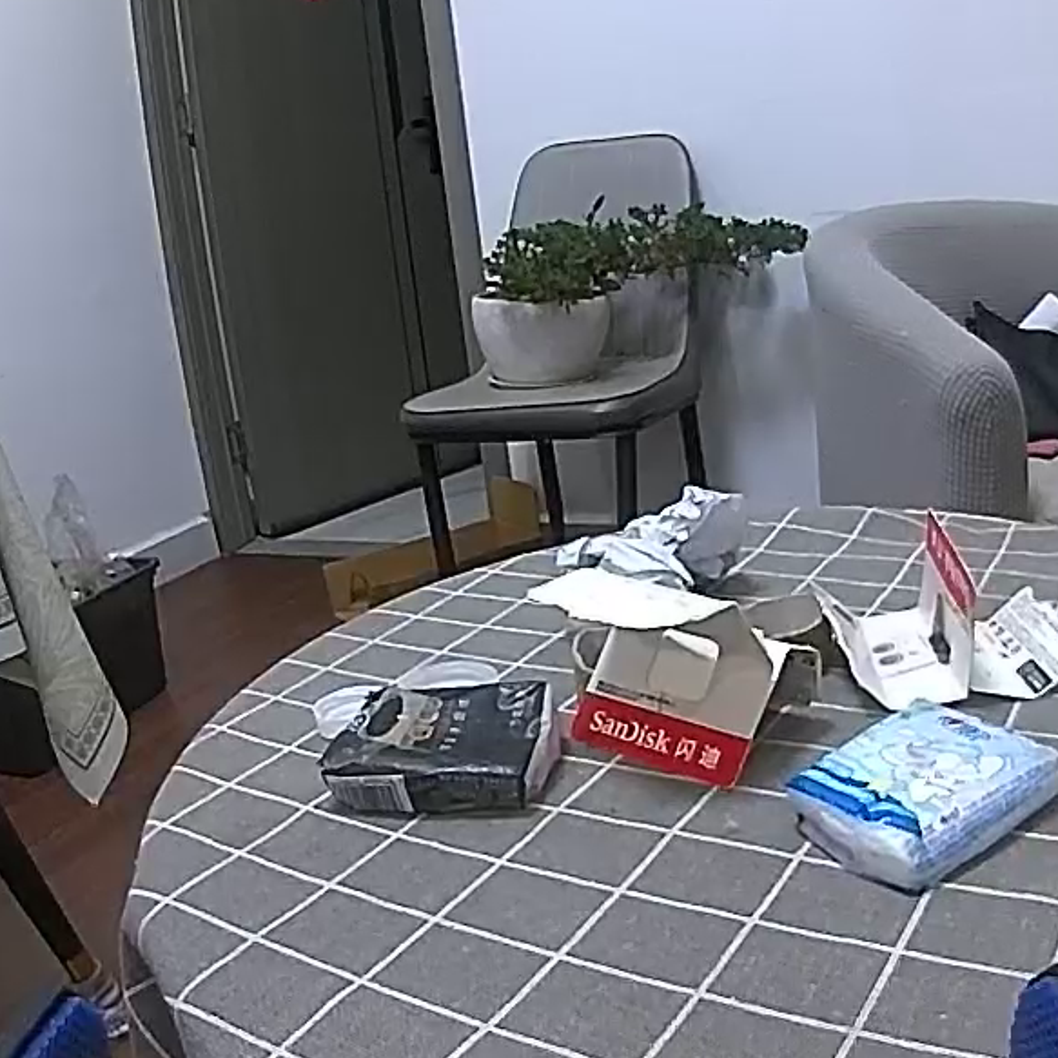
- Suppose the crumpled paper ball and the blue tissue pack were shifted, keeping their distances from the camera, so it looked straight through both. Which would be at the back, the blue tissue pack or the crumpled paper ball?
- the crumpled paper ball
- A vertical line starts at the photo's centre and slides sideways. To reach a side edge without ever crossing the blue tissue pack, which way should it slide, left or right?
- left
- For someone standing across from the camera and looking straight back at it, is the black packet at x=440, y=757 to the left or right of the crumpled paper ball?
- right
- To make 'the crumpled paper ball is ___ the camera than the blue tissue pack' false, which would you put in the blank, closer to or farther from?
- closer to
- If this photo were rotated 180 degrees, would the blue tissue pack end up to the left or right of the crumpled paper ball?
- left
